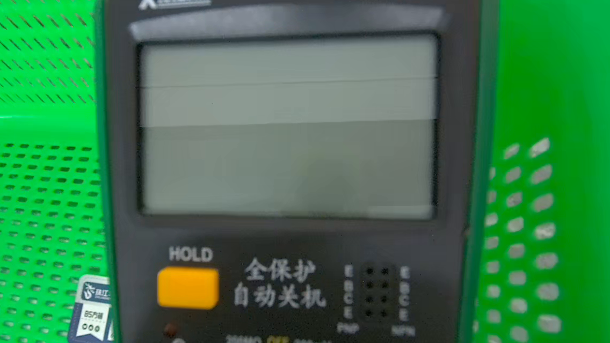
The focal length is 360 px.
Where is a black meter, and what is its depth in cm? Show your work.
Pixel: (299, 70)
Opposite edges: (108, 233), (482, 212)
Apparent size = √((482 - 108)² + (233 - 212)²) = 375 px
Physical size ≈ 7.9 cm
Depth = focal length · physical size / apparent size = 360 · 7.9 / 375 = 7.6 cm
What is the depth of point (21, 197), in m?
0.217
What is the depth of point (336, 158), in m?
0.075
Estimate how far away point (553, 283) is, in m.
0.096
